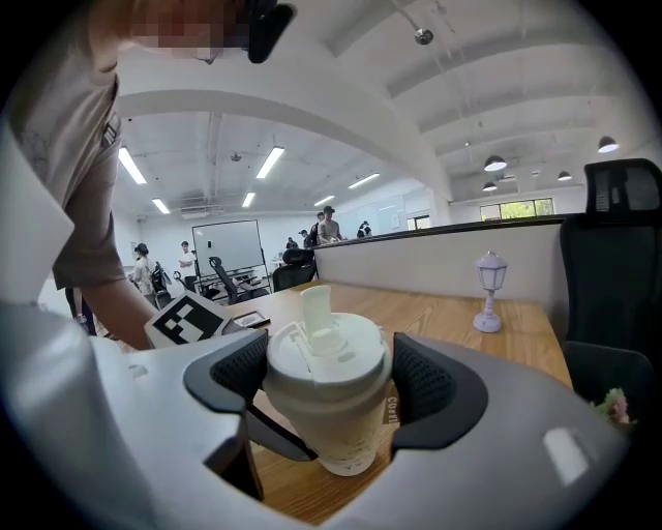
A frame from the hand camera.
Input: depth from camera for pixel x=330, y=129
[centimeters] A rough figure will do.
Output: 134 cm
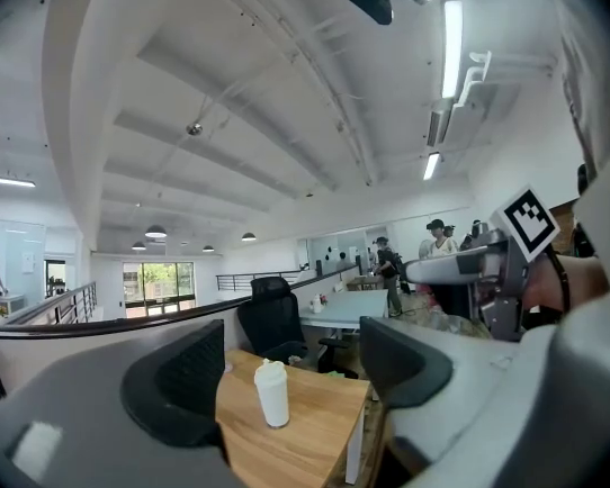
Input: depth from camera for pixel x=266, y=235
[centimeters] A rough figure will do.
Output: 669 cm
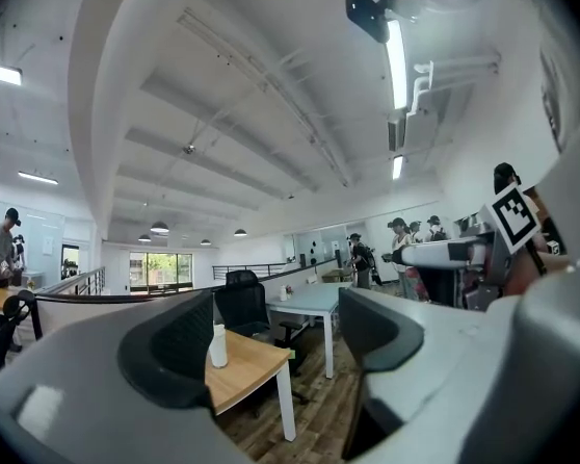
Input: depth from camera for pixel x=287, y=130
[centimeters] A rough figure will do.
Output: 282 cm
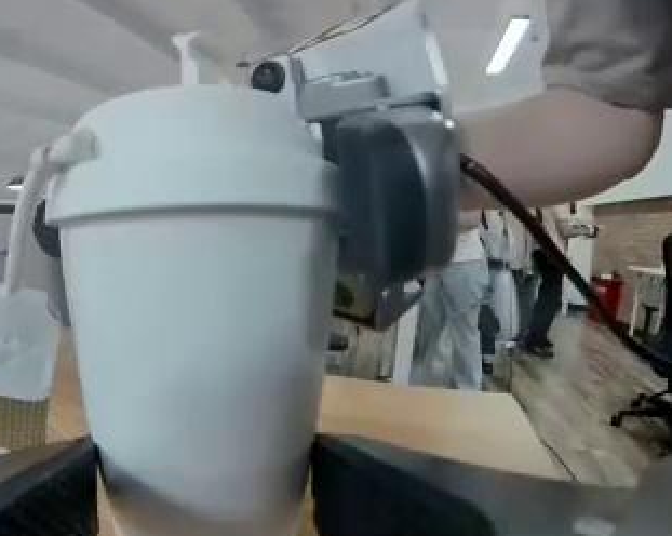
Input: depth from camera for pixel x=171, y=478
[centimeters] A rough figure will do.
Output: 6 cm
